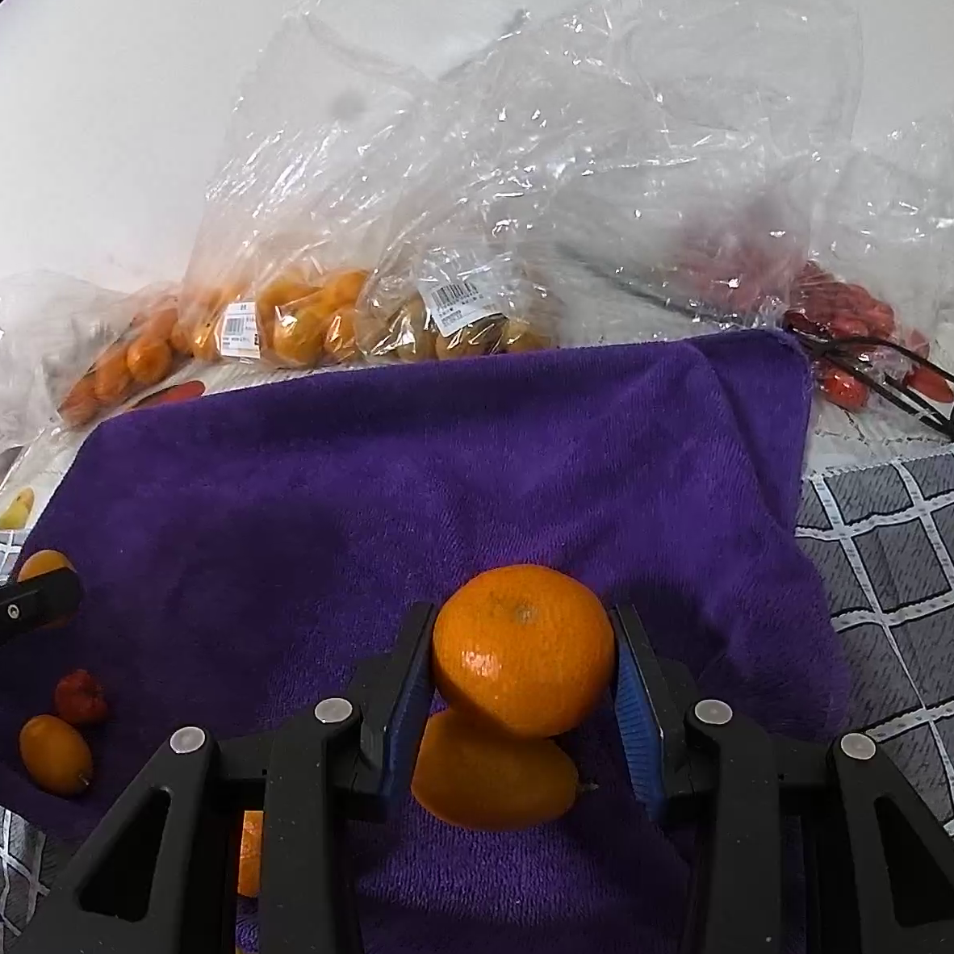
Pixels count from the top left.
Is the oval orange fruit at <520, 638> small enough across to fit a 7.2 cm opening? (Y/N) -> Y
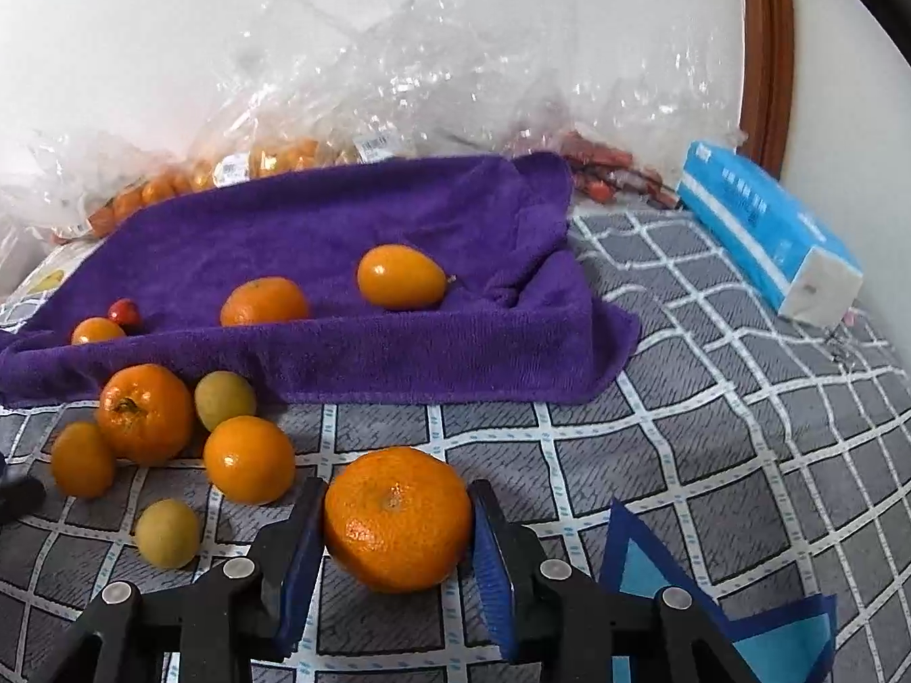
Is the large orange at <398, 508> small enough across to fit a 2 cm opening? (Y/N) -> N
